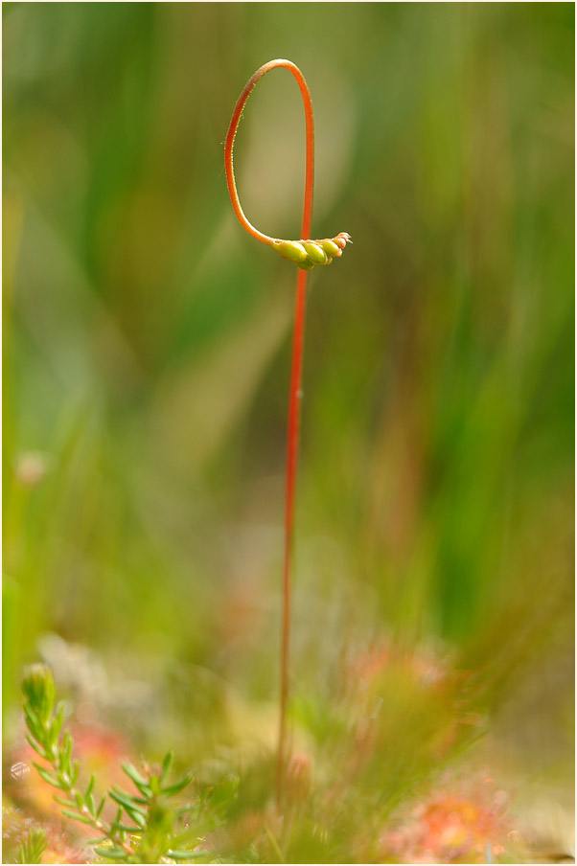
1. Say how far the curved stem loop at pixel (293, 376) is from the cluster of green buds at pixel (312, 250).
Roughly 3.2 cm in a straight line.
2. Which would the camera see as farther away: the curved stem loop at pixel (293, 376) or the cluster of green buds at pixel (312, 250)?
My answer is the curved stem loop.
